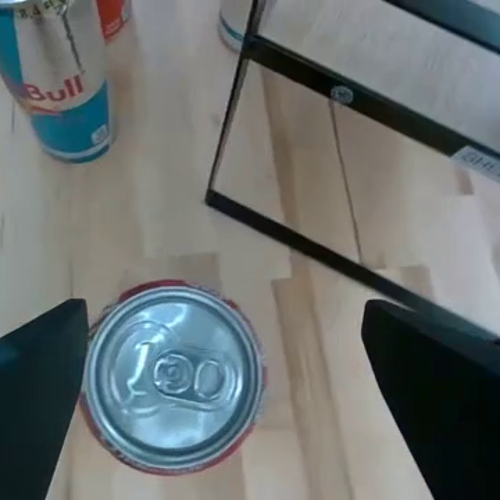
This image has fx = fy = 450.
If a robot sorting these two by position mixed up its rule and ordered them right-to-left instead of left-to-right, which comes first, the Red Bull can at (38,34) or the Coke can at (174,382)?
Answer: The Coke can
Compared with the right side of the image, does the left side show more or less of the Coke can at (174,382)?
Answer: More
